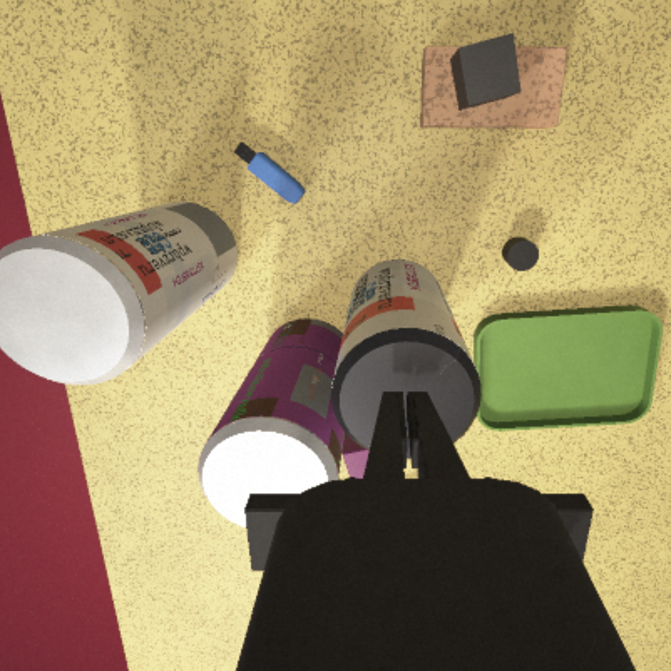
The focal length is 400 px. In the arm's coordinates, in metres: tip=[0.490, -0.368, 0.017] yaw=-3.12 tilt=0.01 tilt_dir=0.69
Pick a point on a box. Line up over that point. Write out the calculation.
Box: at (501, 112)
Going straight down, the gripper lands at: (403, 391)
Error right in the picture ≈ 0.059 m
Error up in the picture ≈ 0.119 m
Picture right, in the arm's axes = (cos(yaw), sin(yaw)) = (cos(-3.12), sin(-3.12)) = (-1.000, -0.022)
Picture up, in the arm's axes = (-sin(yaw), cos(yaw)) = (0.022, -1.000)
Move = error right · picture right + error up · picture up = 0.059 · (-1.000, -0.022) + 0.119 · (0.022, -1.000) = (-0.056, -0.120) m
Goal = tip + move = (0.490, -0.368) + (-0.056, -0.120) = (0.434, -0.488) m
Distance to move = √((-0.056)² + (-0.120)²) = 0.132 m
Lined up before the move (within 0.02 m)? 0.132 ≥ 0.02, so no
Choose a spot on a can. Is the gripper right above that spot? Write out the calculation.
Can: at (402, 352)
Going straight down, the gripper lands at: (403, 391)
Error right in the picture ≈ -0.001 m
Error up in the picture ≈ 0.018 m
Picture right, in the arm's axes = (cos(yaw), sin(yaw)) = (cos(-3.12), sin(-3.12)) = (-1.000, -0.022)
Picture up, in the arm's axes = (-sin(yaw), cos(yaw)) = (0.022, -1.000)
Move = error right · picture right + error up · picture up = -0.001 · (-1.000, -0.022) + 0.018 · (0.022, -1.000) = (0.001, -0.018) m
Goal = tip + move = (0.490, -0.368) + (0.001, -0.018) = (0.491, -0.386) m
Distance to move = √(0.001² + (-0.018)²) = 0.018 m
Lined up (within 0.02 m)? 0.018 < 0.02, so yes
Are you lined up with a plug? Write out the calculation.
Plug: at (271, 173)
Going straight down, the gripper lands at: (403, 391)
Error right in the picture ≈ -0.078 m
Error up in the picture ≈ 0.085 m
Picture right, in the arm's axes = (cos(yaw), sin(yaw)) = (cos(-3.12), sin(-3.12)) = (-1.000, -0.022)
Picture up, in the arm's axes = (-sin(yaw), cos(yaw)) = (0.022, -1.000)
Move = error right · picture right + error up · picture up = -0.078 · (-1.000, -0.022) + 0.085 · (0.022, -1.000) = (0.080, -0.083) m
Goal = tip + move = (0.490, -0.368) + (0.080, -0.083) = (0.570, -0.451) m
Distance to move = √(0.080² + (-0.083)²) = 0.115 m
Lined up (within 0.02 m)? 0.115 ≥ 0.02, so no
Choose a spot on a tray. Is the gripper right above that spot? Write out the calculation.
Tray: at (566, 367)
Going straight down, the gripper lands at: (403, 391)
Error right in the picture ≈ 0.129 m
Error up in the picture ≈ -0.056 m (measured parallel to the ground, though from here the point appears above the landing spot)
Picture right, in the arm's axes = (cos(yaw), sin(yaw)) = (cos(-3.12), sin(-3.12)) = (-1.000, -0.022)
Picture up, in the arm's axes = (-sin(yaw), cos(yaw)) = (0.022, -1.000)
Move = error right · picture right + error up · picture up = 0.129 · (-1.000, -0.022) + (-0.056) · (0.022, -1.000) = (-0.130, 0.053) m
Goal = tip + move = (0.490, -0.368) + (-0.130, 0.053) = (0.360, -0.315) m
Distance to move = √((-0.130)² + 0.053²) = 0.140 m
Lined up (within 0.02 m)? 0.140 ≥ 0.02, so no
